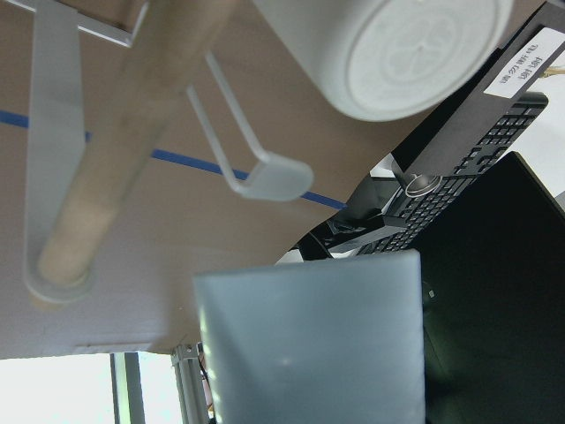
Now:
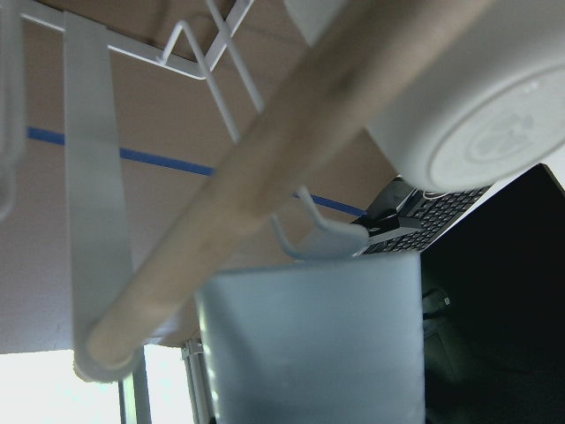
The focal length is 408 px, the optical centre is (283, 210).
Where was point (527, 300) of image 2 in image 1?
[506, 285]
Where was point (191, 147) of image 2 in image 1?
[166, 135]
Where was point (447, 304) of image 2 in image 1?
[431, 297]
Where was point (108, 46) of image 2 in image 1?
[78, 26]
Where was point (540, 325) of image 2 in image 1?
[520, 309]
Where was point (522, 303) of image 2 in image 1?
[501, 288]
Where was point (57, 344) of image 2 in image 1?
[45, 349]
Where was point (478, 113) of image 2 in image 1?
[379, 19]
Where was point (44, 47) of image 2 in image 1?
[19, 30]
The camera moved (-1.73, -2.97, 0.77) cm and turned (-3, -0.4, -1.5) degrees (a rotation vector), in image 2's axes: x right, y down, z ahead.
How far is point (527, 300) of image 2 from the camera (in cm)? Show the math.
In image 1: (506, 285)
Lens distortion: small
Corrected for the turn = (506, 285) rotated by (3, 0.4, 1.5) degrees = (506, 269)
Parallax in y = 269 - 300 = -31 px
Pixels from centre = 269 - 210 = 59 px
Depth = (focal length · move down - pixels from centre · move ahead) / parallax = (408 · (-2.97) - 59 · 0.77) / (-31) = (-1211.76 - 45.43) / (-31) = -1257.19 / (-31) = 40.6 cm
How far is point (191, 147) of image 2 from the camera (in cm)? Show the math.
In image 1: (166, 135)
Lens distortion: small
Corrected for the turn = (166, 135) rotated by (3, 0.4, 1.5) degrees = (170, 110)
Parallax in y = 110 - 147 = -37 px
Pixels from centre = 110 - 210 = -100 px
Depth = (focal length · move down - pixels from centre · move ahead) / parallax = (408 · (-2.97) - (-100) · 0.77) / (-37) = (-1211.76 - (-77)) / (-37) = -1134.76 / (-37) = 30.7 cm
